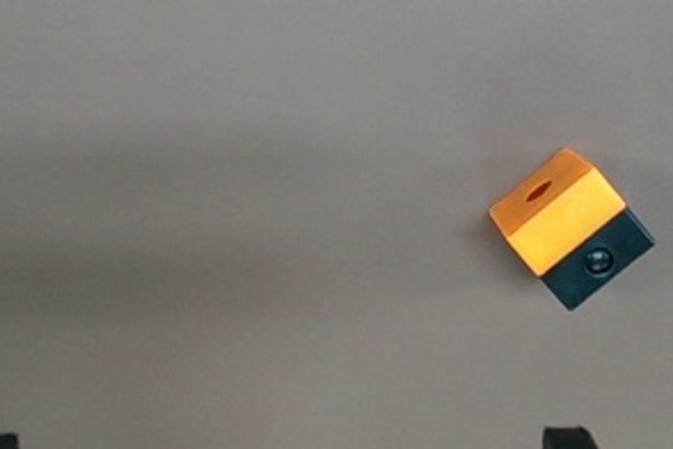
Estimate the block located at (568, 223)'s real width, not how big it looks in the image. 7.1 centimeters.
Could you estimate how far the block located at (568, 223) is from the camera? 55.5 centimeters.
